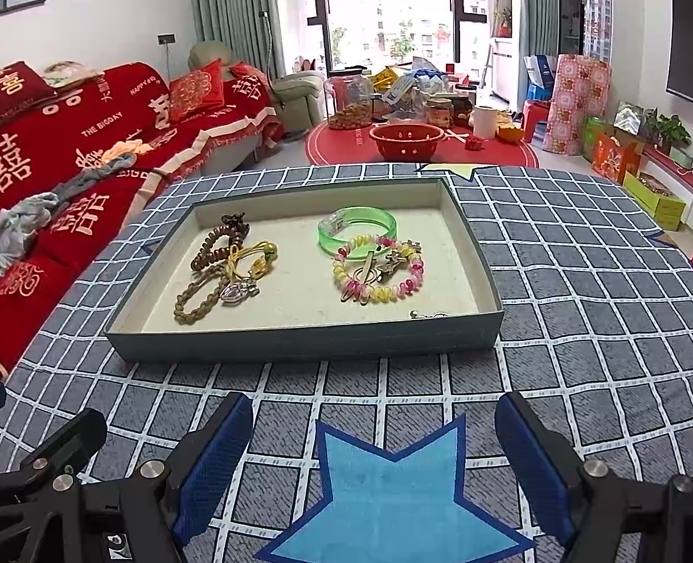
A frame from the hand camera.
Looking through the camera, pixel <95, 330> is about 0.28 m away.
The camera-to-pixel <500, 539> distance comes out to 0.12 m.
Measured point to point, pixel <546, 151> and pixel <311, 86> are 1.76 m apart.
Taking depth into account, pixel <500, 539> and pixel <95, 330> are 0.37 m apart.
